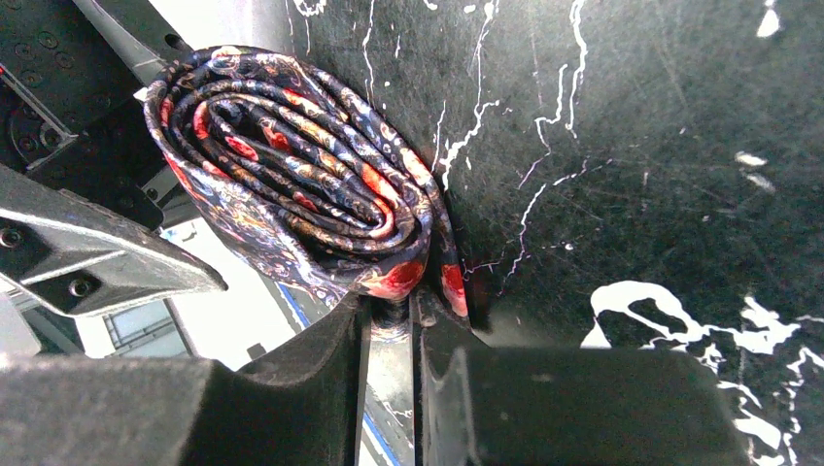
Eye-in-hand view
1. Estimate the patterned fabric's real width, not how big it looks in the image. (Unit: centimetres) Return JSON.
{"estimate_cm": 6.7}
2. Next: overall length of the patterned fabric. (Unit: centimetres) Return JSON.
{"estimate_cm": 10.0}
